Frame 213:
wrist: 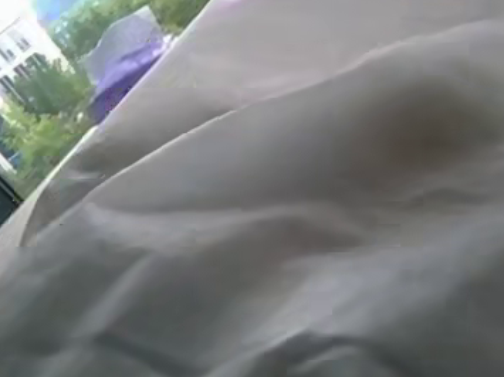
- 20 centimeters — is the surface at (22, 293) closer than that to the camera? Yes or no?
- yes
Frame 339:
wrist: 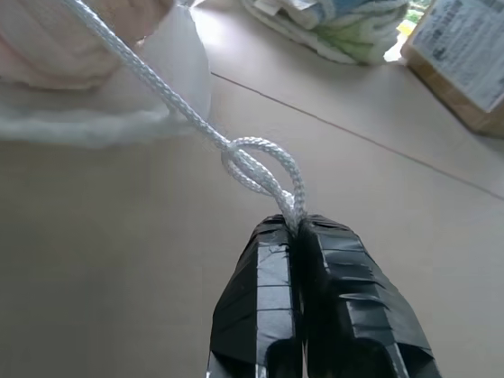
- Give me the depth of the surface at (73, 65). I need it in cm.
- 13.2 centimeters
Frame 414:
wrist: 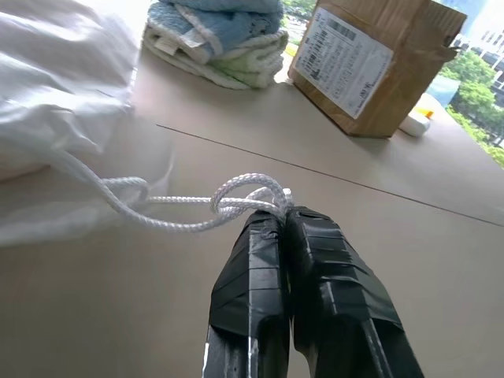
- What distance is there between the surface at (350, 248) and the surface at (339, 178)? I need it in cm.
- 20.1 centimeters
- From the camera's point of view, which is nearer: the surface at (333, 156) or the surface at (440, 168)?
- the surface at (333, 156)
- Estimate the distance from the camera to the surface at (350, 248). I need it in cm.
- 7.1 centimeters
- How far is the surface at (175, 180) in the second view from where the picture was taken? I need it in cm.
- 15.2 centimeters
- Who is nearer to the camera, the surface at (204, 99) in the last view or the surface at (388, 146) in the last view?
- the surface at (204, 99) in the last view
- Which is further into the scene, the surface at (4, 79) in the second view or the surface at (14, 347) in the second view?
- the surface at (4, 79) in the second view
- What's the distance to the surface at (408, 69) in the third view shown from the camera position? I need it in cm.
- 29.8 centimeters
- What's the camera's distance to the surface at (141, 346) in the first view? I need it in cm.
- 6.6 centimeters
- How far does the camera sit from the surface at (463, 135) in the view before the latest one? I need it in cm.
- 29.5 centimeters
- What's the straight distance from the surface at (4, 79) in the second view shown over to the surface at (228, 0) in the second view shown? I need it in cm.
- 24.0 centimeters
